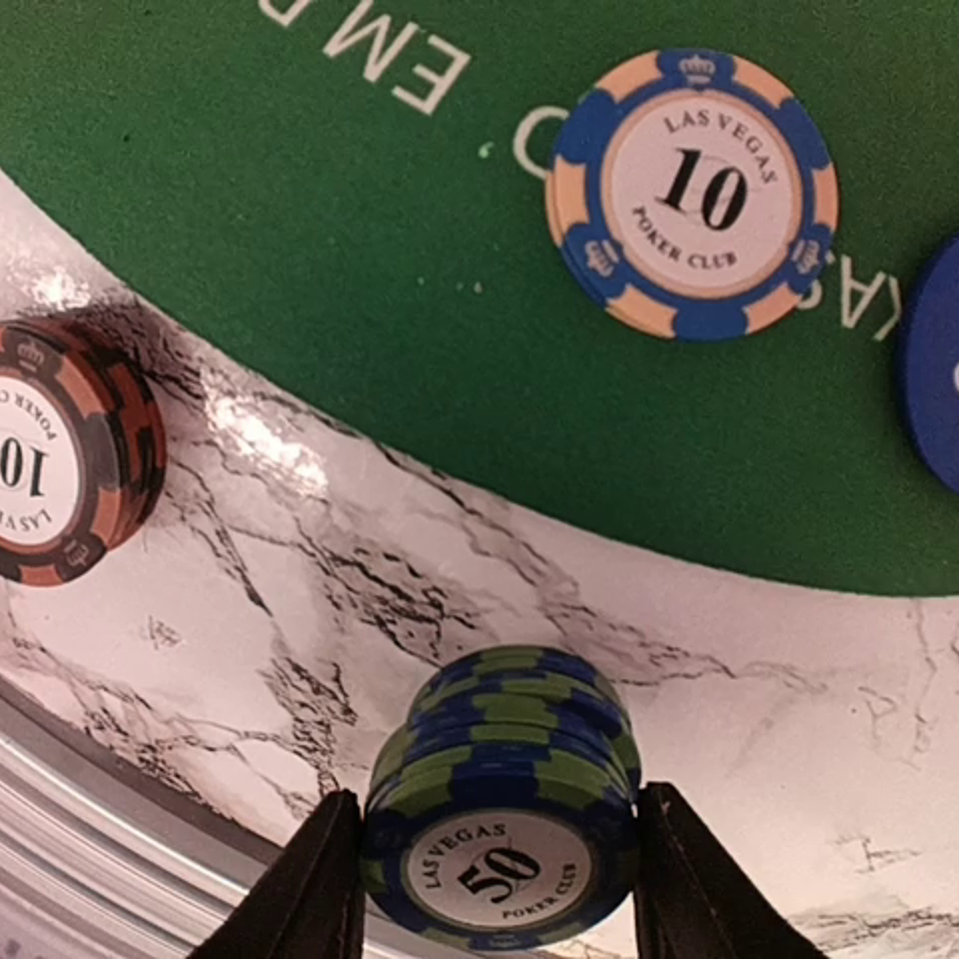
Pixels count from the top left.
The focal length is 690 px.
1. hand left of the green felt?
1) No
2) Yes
1)
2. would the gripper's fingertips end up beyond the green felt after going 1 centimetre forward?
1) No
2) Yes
1)
